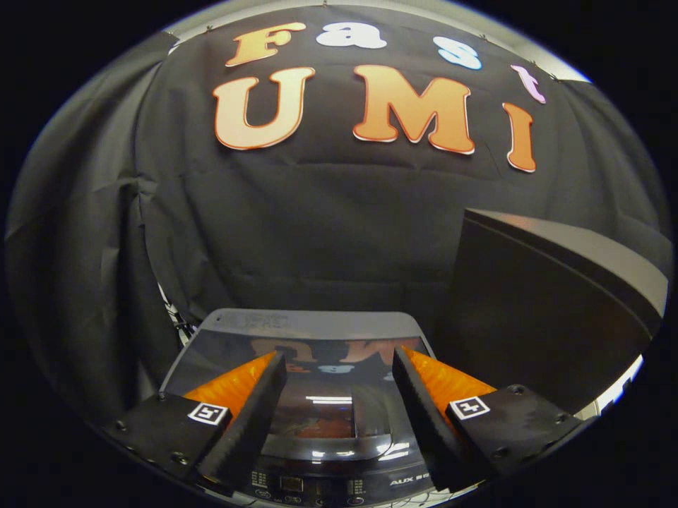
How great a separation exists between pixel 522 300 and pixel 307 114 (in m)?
0.68

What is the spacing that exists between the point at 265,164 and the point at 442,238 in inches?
23.45

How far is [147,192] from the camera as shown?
1.749 ft

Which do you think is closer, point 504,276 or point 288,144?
point 504,276

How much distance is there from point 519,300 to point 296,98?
0.73 meters

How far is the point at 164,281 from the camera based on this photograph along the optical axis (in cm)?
64.6

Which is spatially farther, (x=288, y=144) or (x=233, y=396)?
(x=288, y=144)

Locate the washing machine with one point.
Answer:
(332, 480)

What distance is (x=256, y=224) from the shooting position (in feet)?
2.24

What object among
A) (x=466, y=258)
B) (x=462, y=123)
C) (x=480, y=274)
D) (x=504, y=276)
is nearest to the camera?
(x=504, y=276)

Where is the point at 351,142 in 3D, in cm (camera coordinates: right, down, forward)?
(3.4, -35.5, 57.0)

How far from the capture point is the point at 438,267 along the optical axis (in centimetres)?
73.2

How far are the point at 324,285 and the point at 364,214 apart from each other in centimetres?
29.4

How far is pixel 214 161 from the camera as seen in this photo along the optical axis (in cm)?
60.0

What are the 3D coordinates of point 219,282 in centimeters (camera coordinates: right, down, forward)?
(-45.4, 12.0, 78.9)

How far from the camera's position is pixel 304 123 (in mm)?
547

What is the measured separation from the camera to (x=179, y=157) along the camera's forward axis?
0.58m

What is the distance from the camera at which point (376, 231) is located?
0.68 m
